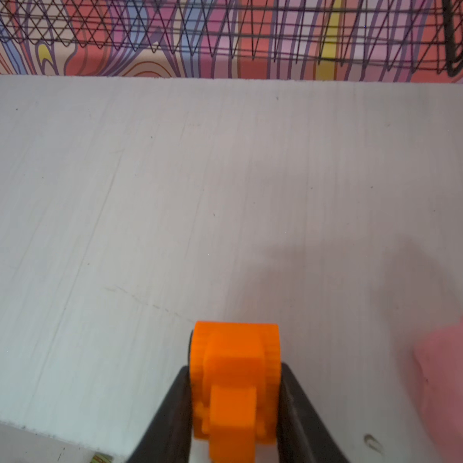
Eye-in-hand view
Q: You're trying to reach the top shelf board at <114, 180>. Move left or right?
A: My answer: left.
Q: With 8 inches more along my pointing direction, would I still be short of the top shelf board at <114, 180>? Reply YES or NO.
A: NO
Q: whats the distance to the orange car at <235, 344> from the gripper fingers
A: About 1 inch.
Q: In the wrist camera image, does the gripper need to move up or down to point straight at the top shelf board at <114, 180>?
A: In the picture, up.
